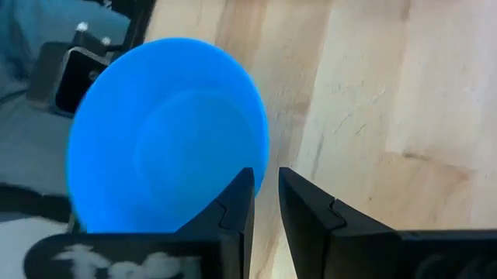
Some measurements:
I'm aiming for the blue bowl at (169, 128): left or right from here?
left
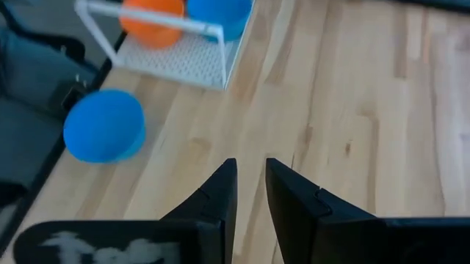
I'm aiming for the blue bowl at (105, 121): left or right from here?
left
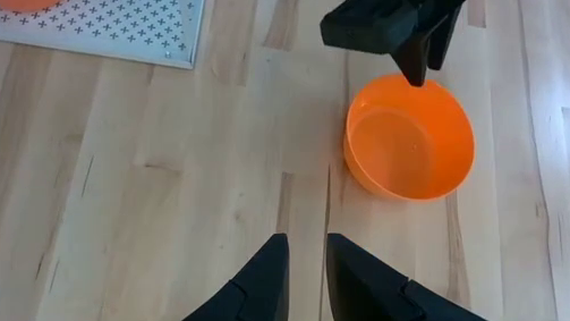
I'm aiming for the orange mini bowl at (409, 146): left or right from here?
right
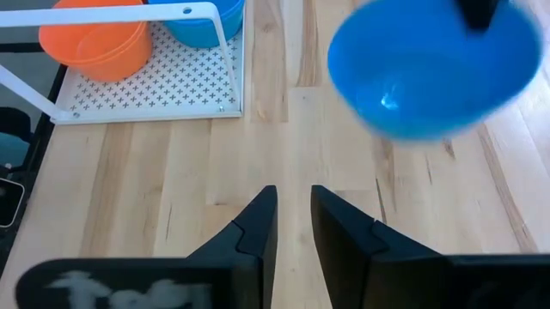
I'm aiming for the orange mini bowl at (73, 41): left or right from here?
left
